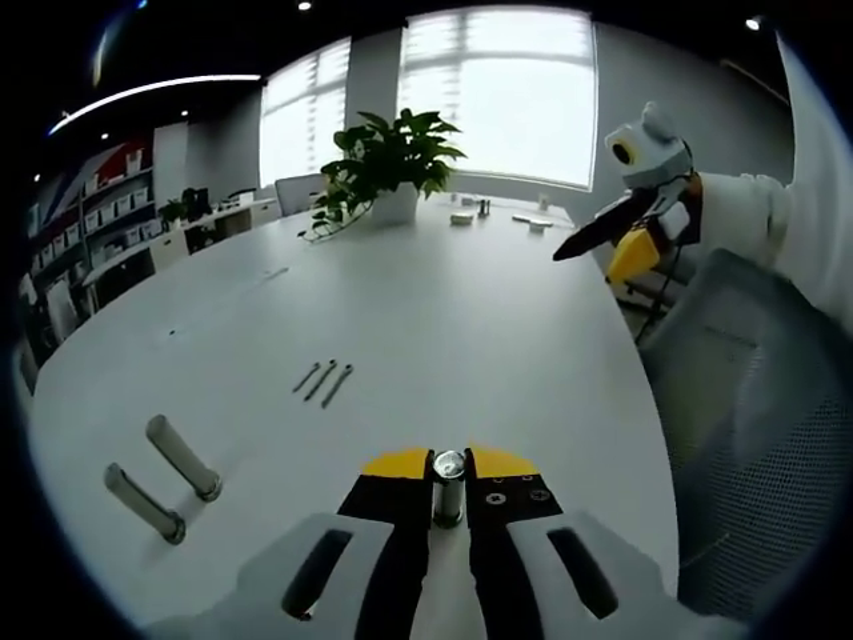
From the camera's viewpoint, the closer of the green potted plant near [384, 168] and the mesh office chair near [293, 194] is the green potted plant.
